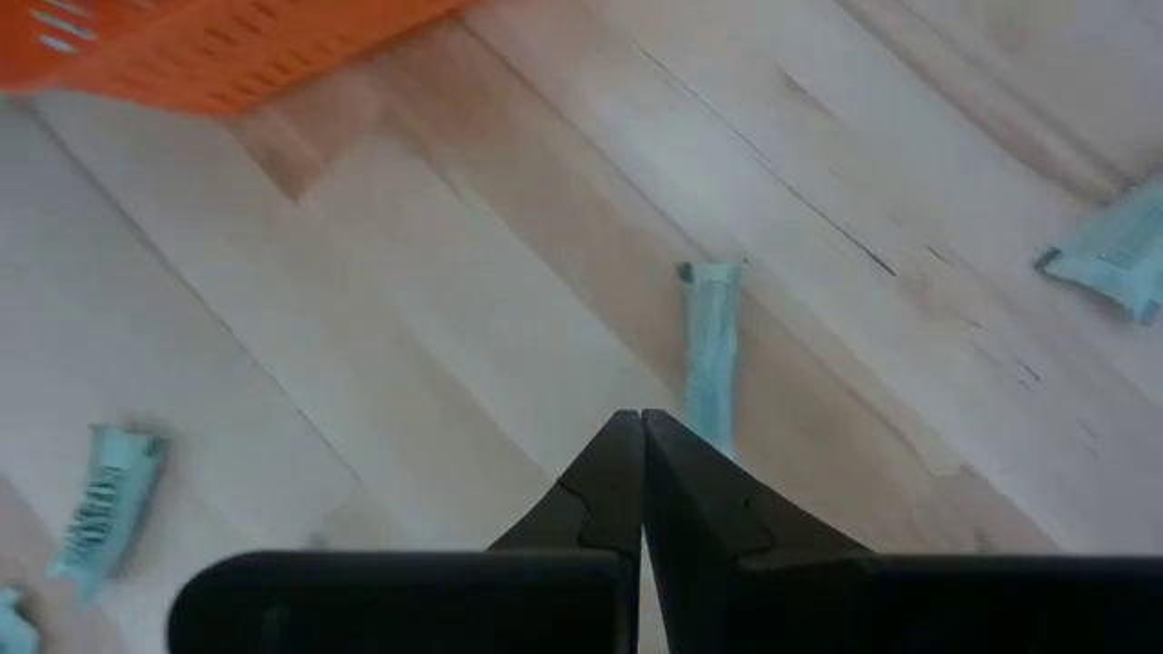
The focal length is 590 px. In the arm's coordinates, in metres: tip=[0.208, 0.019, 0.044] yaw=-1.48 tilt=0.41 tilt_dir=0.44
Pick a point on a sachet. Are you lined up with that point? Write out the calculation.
Sachet: at (707, 346)
Spot straight below the gripper: (652, 401)
Error right in the picture ~ 0.016 m
Error up in the picture ~ 0.017 m
Picture right, in the arm's axes = (cos(yaw), sin(yaw)) = (cos(-1.48), sin(-1.48)) = (0.091, -0.996)
Picture up, in the arm's axes = (-sin(yaw), cos(yaw)) = (0.996, 0.091)
Move = error right * picture right + error up * picture up = 0.016 * (0.091, -0.996) + 0.017 * (0.996, 0.091) = (0.018, -0.014) m
New position = tip + move = (0.208, 0.019) + (0.018, -0.014) = (0.226, 0.005) m
Length of the move = sqrt(0.018**2 + (-0.014)**2) = 0.023 m
Lined up (within 0.02 m)? 0.023 >= 0.02, so no
